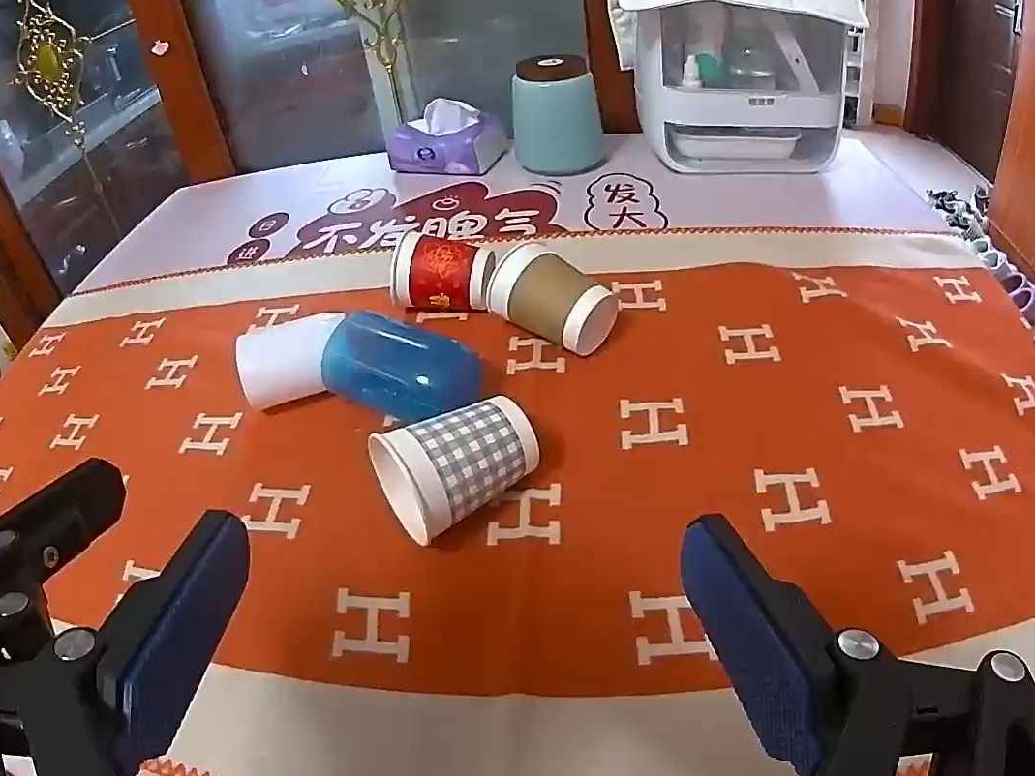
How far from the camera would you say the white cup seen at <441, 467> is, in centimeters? 32.5
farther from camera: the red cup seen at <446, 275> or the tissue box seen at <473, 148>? tissue box
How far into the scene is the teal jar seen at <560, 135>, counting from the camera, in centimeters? 67.1
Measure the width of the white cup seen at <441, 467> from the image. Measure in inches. 2.3
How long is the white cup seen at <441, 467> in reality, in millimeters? 103
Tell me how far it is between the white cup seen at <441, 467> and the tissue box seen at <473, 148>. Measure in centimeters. 51.3
